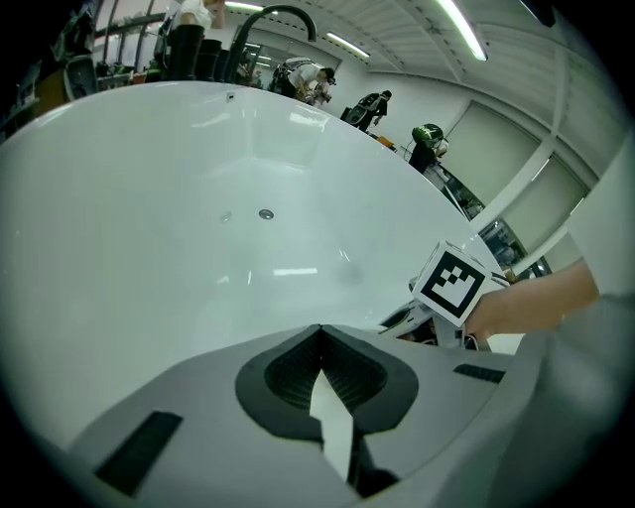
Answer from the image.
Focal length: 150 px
Quick one: depth of point x=397, y=124, in mm?
=> 2690 millimeters.
Where in the image can you see a small round fitting? (Use "None" if it's out of view.)
=> x=266, y=214
Between point x=195, y=295 and point x=235, y=356, which is further from where the shot was taken?
=> Point x=195, y=295.
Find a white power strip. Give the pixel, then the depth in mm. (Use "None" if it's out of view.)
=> None
